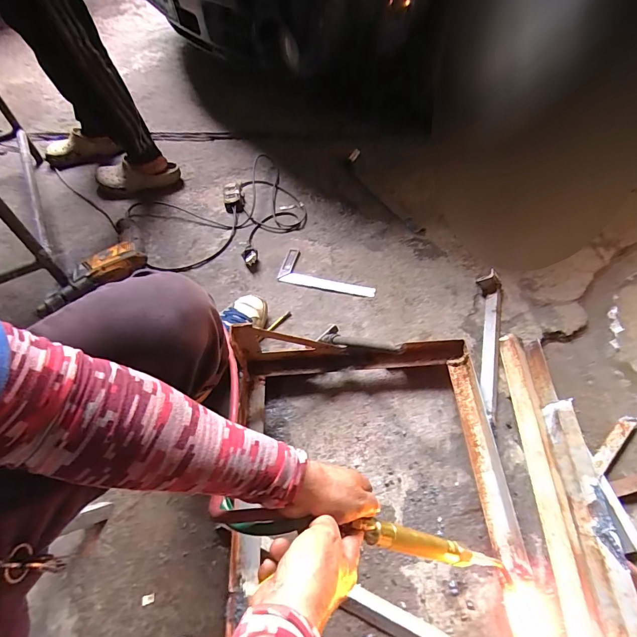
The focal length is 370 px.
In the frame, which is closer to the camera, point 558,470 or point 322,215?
point 558,470

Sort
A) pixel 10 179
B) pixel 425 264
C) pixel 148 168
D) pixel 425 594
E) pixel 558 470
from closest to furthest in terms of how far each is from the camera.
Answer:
pixel 425 594
pixel 558 470
pixel 425 264
pixel 148 168
pixel 10 179

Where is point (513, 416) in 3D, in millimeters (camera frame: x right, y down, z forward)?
(402, 202, 757)

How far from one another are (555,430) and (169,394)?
72.3 centimetres

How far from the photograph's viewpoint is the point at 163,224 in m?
1.130

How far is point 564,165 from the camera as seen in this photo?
1201 millimetres

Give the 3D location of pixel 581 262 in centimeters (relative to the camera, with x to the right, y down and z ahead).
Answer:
(70.7, -15.1, 98.7)

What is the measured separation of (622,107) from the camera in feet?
3.703

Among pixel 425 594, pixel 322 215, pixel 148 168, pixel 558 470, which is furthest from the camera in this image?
pixel 148 168

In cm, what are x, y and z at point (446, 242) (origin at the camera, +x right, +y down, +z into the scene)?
(36.2, -21.3, 103.7)

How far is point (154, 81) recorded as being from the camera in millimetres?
1766

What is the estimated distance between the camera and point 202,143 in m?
1.423

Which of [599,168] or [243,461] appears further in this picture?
[599,168]

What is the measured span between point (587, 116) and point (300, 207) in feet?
3.090

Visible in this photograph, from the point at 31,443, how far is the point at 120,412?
0.175ft

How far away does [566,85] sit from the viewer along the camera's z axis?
3.633ft

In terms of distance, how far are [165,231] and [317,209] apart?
1.537 feet

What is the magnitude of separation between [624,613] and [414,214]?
3.116 feet

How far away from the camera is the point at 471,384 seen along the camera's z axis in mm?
725

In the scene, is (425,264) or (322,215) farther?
(322,215)

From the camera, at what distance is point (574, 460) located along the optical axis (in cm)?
65.6

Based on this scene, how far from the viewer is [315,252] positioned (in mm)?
1019

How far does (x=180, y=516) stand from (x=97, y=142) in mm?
1265
